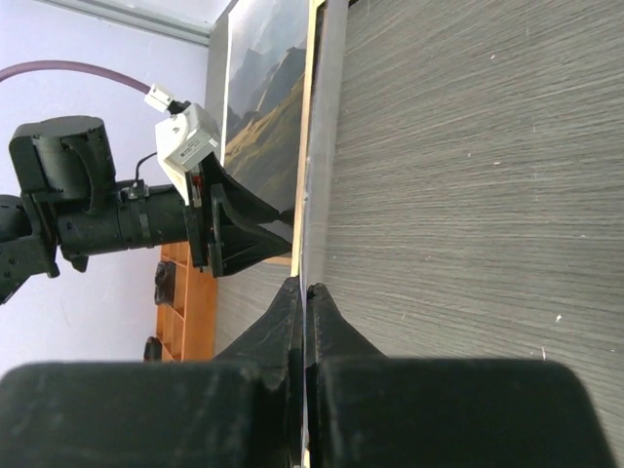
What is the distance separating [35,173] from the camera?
13.30 inches

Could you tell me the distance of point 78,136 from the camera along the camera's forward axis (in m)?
0.33

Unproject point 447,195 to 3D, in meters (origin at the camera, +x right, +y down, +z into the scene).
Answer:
(0.087, -0.025, 0.270)

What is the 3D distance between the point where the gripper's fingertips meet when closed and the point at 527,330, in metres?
0.14

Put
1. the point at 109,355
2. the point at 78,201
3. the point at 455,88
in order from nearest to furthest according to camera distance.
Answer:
the point at 455,88 → the point at 78,201 → the point at 109,355

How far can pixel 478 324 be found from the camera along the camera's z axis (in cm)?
24.3

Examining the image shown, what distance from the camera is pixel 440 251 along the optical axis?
0.891ft

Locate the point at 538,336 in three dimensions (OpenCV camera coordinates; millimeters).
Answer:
(115, 52, 210)

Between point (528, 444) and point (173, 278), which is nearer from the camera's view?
point (528, 444)

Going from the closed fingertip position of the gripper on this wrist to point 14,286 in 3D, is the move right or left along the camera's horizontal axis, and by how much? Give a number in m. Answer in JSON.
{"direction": "left", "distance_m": 0.254}

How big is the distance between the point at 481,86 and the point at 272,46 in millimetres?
356

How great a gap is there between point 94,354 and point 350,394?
944 millimetres

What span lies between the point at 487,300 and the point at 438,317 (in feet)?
0.13

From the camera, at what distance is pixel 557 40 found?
0.21 metres

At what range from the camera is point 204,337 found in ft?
2.19

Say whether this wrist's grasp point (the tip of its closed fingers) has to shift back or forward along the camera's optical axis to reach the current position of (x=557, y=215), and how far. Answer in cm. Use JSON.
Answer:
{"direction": "forward", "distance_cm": 5.7}

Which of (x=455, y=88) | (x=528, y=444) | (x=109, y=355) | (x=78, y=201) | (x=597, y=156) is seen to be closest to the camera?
(x=528, y=444)

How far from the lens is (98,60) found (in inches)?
32.27

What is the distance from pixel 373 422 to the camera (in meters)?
0.03

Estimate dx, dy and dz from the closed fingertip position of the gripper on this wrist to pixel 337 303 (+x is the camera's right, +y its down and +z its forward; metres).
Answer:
(0.025, 0.042, 0.223)

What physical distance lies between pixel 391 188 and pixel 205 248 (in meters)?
0.19

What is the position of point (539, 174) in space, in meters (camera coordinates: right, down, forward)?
(0.117, -0.031, 0.215)

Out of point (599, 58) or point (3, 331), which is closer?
point (599, 58)

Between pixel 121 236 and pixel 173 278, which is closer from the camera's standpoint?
pixel 121 236

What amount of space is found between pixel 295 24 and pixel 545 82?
34.0 cm

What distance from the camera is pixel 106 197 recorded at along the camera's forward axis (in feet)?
1.21

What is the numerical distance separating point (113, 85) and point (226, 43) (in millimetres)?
272
